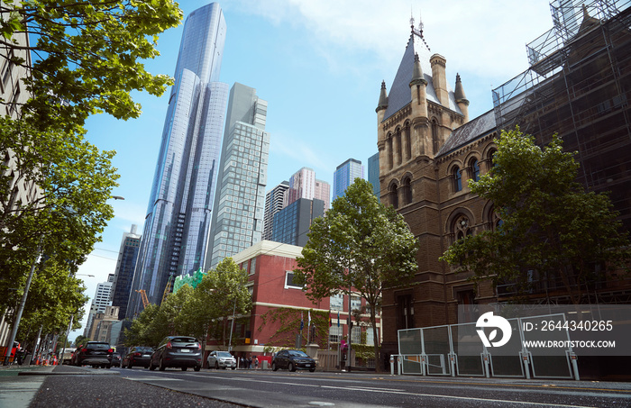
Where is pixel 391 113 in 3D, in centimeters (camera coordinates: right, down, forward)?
(794, -940, 3947)

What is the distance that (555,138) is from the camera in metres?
20.1

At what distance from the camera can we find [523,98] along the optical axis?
26062 millimetres

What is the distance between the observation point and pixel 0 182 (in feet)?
47.6

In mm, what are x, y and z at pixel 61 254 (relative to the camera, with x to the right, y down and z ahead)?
(-11698, 2327, 17453)

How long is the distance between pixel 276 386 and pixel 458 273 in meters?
24.9

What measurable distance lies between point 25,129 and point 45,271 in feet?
65.8

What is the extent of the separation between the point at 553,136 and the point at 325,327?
34.7m

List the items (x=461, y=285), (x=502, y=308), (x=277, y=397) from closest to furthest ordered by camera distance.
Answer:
1. (x=277, y=397)
2. (x=502, y=308)
3. (x=461, y=285)

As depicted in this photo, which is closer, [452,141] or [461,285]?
[461,285]

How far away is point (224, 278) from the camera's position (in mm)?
44875

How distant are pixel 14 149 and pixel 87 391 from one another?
13.5 metres

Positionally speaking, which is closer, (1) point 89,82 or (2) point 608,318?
(1) point 89,82

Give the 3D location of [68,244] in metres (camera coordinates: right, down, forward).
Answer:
(-10.77, 1.77, 16.48)

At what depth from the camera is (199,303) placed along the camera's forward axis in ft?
152

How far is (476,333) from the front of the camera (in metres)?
18.1

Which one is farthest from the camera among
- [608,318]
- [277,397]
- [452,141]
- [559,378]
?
[452,141]

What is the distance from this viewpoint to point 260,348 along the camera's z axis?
4322cm

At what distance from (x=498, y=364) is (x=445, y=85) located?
30.7 metres

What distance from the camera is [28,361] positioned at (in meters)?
34.8

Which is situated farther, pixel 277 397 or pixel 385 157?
pixel 385 157

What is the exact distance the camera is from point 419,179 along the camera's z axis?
33188 millimetres

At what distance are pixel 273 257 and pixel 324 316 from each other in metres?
9.82
